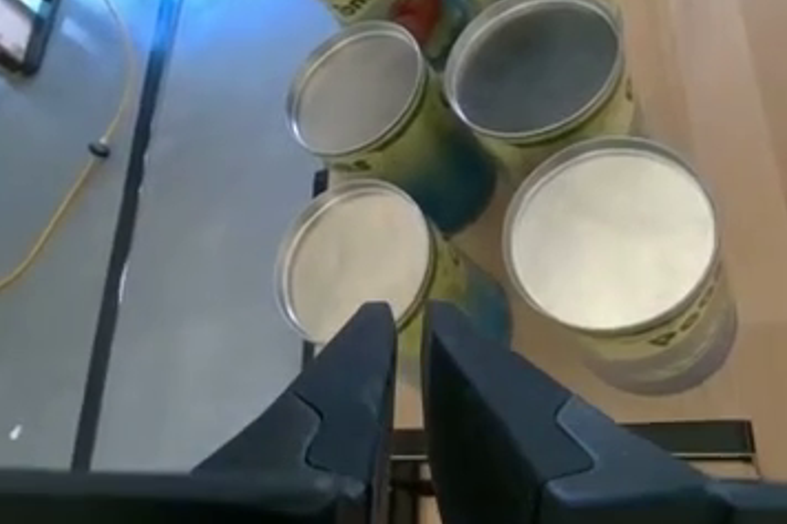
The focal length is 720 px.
> From the camera's view, a person staring at the mid-table can at (540, 93) hears 'look at the blue-and-green labelled can at (372, 122)'. Which way do they turn, left or right?
Left.
> Which direction, left or right, would you tug the mid-table can at (540, 93) to get it nearer the middle of the image?
Left.
> If each object's y is its pixel distance from the top edge of the image, which is nearer zero, the blue-labelled can at (363, 253) or the blue-and-green labelled can at (372, 122)?
The blue-and-green labelled can.
